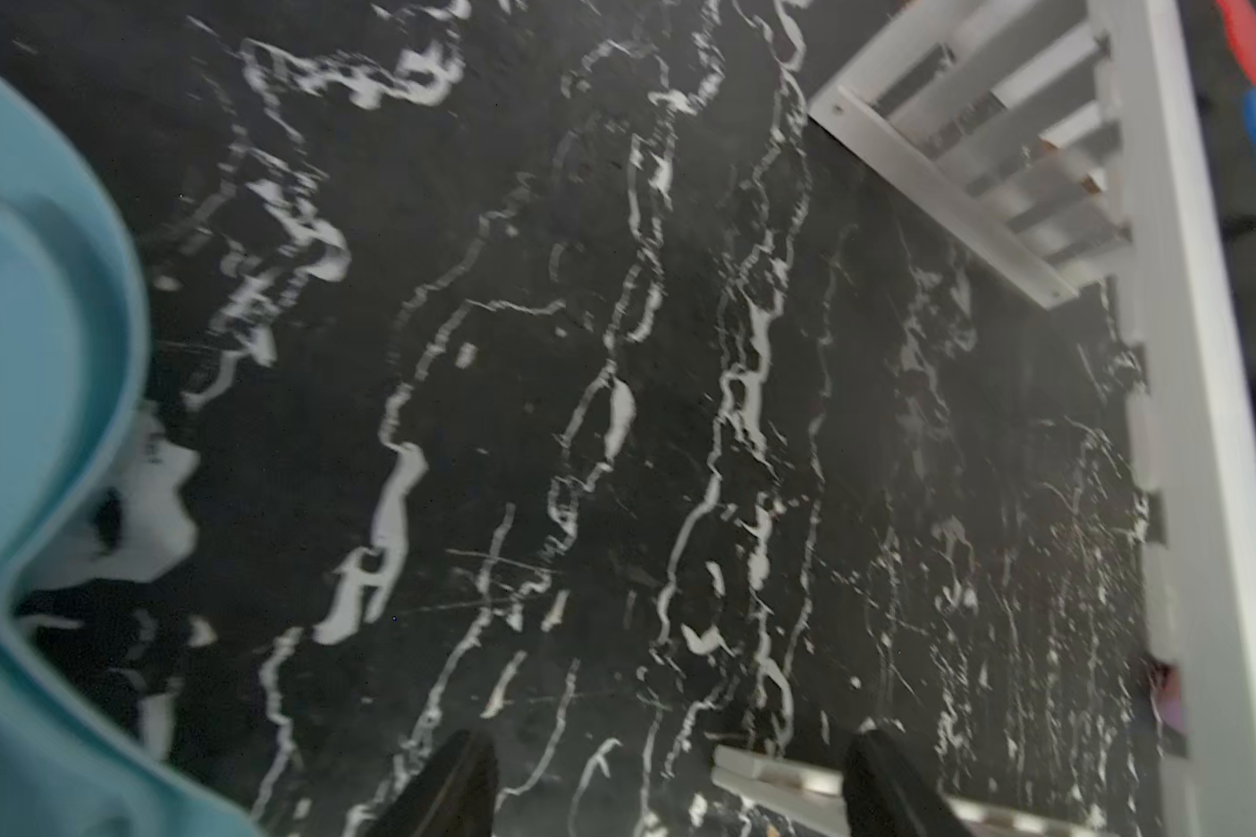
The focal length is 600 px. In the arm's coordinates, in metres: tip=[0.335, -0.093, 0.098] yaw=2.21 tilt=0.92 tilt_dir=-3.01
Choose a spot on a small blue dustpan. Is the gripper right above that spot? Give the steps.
Small blue dustpan: pixel (11, 821)
Where the gripper would land: (506, 702)
Error right in the picture ≈ -0.090 m
Error up in the picture ≈ -0.009 m
Picture right, in the arm's axes = (cos(yaw), sin(yaw)) = (cos(2.21), sin(2.21)) = (-0.597, 0.803)
Picture up, in the arm's axes = (-sin(yaw), cos(yaw)) = (-0.803, -0.597)
Move = error right * picture right + error up * picture up = -0.090 * (-0.597, 0.803) + (-0.009) * (-0.803, -0.597) = (0.061, -0.067) m
Goal = tip + move = (0.335, -0.093) + (0.061, -0.067) = (0.396, -0.160) m
Distance to move = sqrt(0.061^2 + (-0.067)^2) = 0.091 m
Lined up (within 0.02 m)? 0.091 >= 0.02, so no
